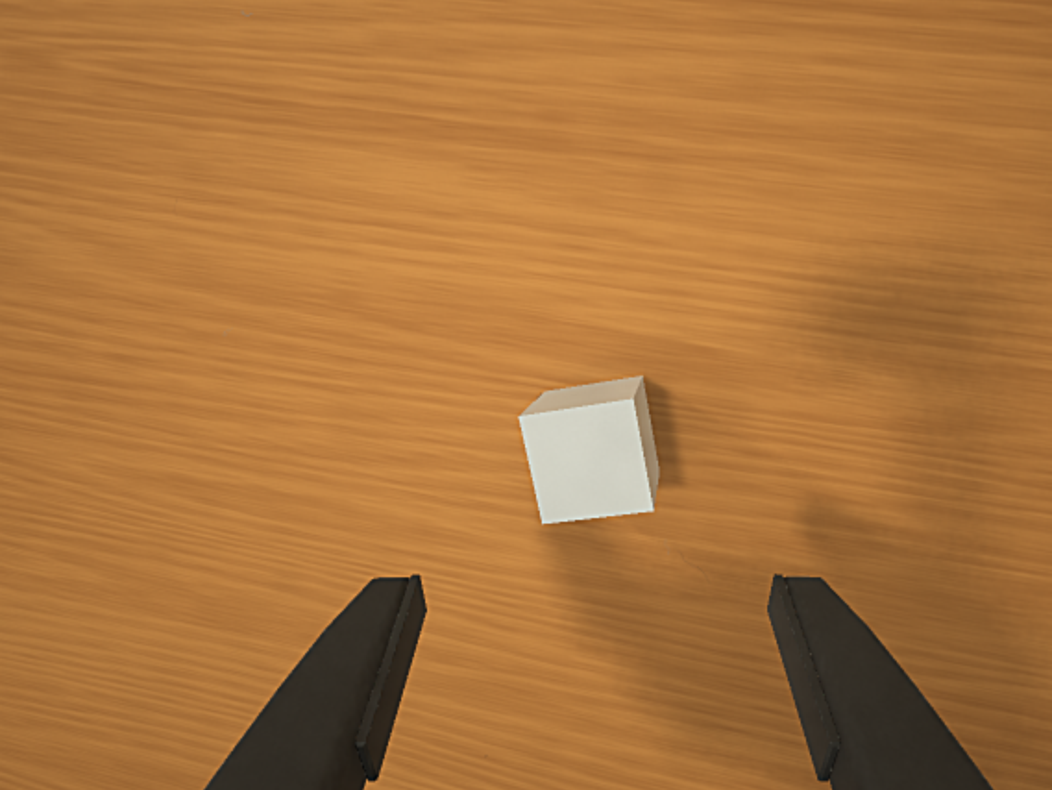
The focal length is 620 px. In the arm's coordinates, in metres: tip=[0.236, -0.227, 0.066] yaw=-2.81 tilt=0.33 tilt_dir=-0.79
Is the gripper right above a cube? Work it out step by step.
Cube: at (592, 450)
Going straight down, the gripper lands at: (628, 478)
Error right in the picture ≈ -0.006 m
Error up in the picture ≈ 0.017 m
Picture right, in the arm's axes = (cos(yaw), sin(yaw)) = (cos(-2.81), sin(-2.81)) = (-0.946, -0.326)
Picture up, in the arm's axes = (-sin(yaw), cos(yaw)) = (0.326, -0.946)
Move = error right × picture right + error up × picture up = -0.006 × (-0.946, -0.326) + 0.017 × (0.326, -0.946) = (0.011, -0.014) m
Goal = tip + move = (0.236, -0.227) + (0.011, -0.014) = (0.247, -0.241) m
Distance to move = √(0.011² + (-0.014)²) = 0.018 m
Lined up (within 0.02 m)? 0.018 < 0.02, so yes
